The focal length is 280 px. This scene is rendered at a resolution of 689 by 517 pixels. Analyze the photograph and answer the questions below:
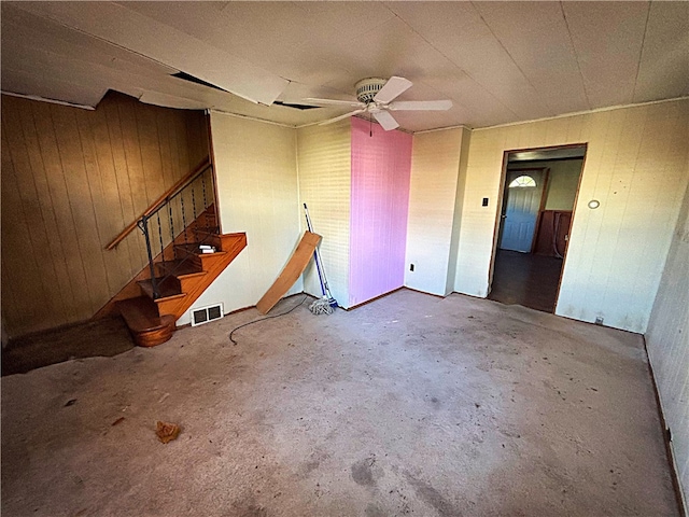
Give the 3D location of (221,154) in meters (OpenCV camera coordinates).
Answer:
(-1.35, -1.13, 3.03)

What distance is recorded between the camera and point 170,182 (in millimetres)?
3486

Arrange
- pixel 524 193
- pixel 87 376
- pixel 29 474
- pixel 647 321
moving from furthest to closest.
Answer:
pixel 524 193
pixel 647 321
pixel 87 376
pixel 29 474

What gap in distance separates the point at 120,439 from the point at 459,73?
3.29 meters

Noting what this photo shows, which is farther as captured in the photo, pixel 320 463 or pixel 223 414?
pixel 223 414

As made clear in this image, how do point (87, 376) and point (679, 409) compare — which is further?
point (87, 376)

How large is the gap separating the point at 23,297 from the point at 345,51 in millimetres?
3796

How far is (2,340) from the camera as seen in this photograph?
2.58 meters

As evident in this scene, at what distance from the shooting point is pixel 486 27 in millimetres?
1464

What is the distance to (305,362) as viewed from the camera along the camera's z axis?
246cm

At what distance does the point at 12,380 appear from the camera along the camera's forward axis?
2.15 meters

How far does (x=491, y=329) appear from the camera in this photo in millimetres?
3072

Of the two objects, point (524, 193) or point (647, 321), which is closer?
point (647, 321)

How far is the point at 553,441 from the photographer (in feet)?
5.51

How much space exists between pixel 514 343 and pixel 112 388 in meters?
3.53

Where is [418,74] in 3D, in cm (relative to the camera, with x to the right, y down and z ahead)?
(54, -134, 203)

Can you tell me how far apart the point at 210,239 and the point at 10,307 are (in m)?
1.92

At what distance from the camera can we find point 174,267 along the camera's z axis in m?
3.32

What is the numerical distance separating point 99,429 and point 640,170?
4.98 metres

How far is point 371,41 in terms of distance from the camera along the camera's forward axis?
1.58 meters

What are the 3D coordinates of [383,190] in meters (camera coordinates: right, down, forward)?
(0.52, -0.90, 3.65)

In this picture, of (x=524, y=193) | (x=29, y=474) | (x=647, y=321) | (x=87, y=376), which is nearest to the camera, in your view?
(x=29, y=474)

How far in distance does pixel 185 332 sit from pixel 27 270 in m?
1.64
